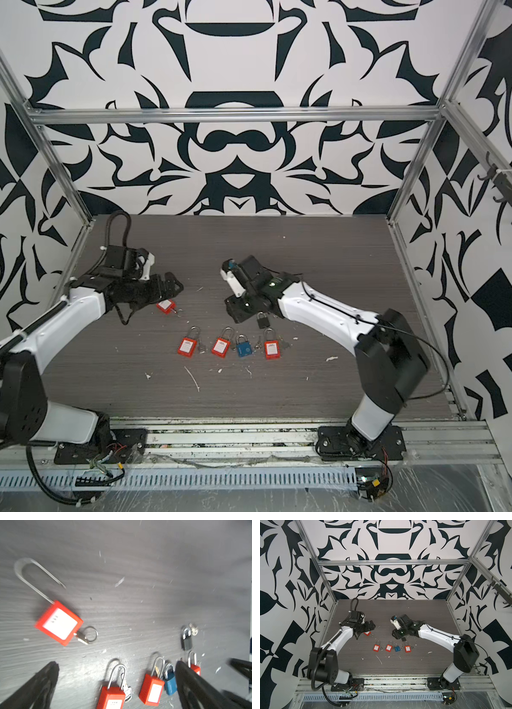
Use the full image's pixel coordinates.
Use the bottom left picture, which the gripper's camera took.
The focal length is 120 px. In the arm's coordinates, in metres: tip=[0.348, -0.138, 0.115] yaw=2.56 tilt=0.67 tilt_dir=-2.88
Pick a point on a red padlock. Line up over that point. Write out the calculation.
Red padlock: pixel (59, 623)
Spot straight below the gripper: (81, 635)
Offset right in the image ≈ -0.033 m
Offset up in the image ≈ 0.024 m
Image right, in the arm's axes = (cos(yaw), sin(yaw)) = (cos(2.56), sin(2.56)) = (-0.836, 0.549)
Image up, in the arm's axes = (-sin(yaw), cos(yaw)) = (-0.549, -0.836)
Move = offset right × image right + offset up × image up = -0.033 × (-0.836, 0.549) + 0.024 × (-0.549, -0.836) = (0.014, -0.038) m
Target = tip + move = (0.348, -0.138) + (0.014, -0.038) = (0.362, -0.176) m
Length of the move = √(0.014² + (-0.038)²) = 0.040 m
Lined up before the move (within 0.02 m)? 0.040 ≥ 0.02, so no
